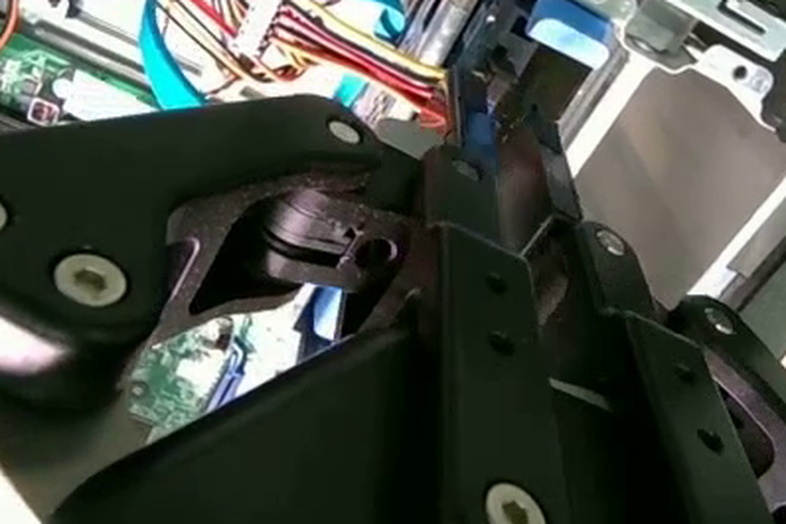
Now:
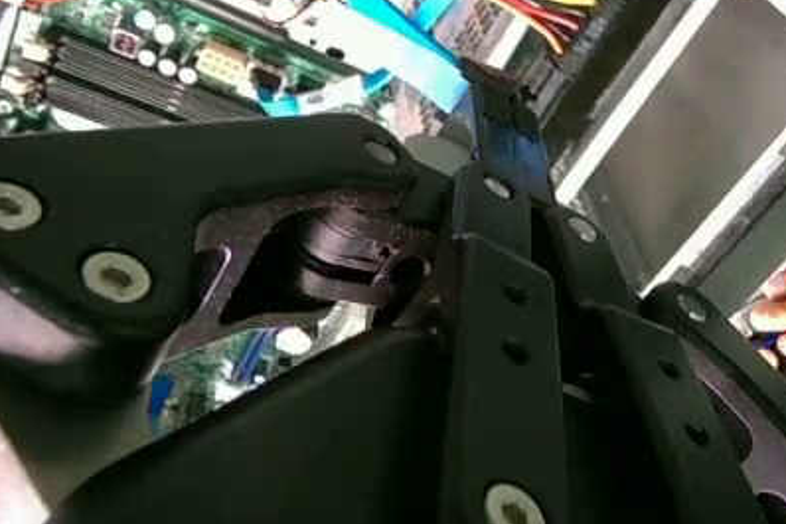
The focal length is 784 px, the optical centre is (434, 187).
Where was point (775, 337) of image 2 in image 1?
hidden
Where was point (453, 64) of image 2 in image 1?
hidden
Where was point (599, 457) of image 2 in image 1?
on the gripper
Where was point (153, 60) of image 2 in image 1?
hidden
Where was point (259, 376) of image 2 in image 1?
hidden
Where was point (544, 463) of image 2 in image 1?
on the gripper
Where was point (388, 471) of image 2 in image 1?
on the gripper
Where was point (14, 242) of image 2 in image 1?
on the gripper
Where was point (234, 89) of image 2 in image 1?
hidden
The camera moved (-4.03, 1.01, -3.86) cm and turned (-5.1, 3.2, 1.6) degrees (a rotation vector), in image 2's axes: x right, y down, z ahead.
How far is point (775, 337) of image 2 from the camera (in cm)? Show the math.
Same point in image 1: hidden, so can't triangulate
Depth by eye ≈ 47.6 cm
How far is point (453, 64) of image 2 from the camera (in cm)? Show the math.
Same point in image 1: hidden, so can't triangulate
Depth by eye ≈ 16.2 cm
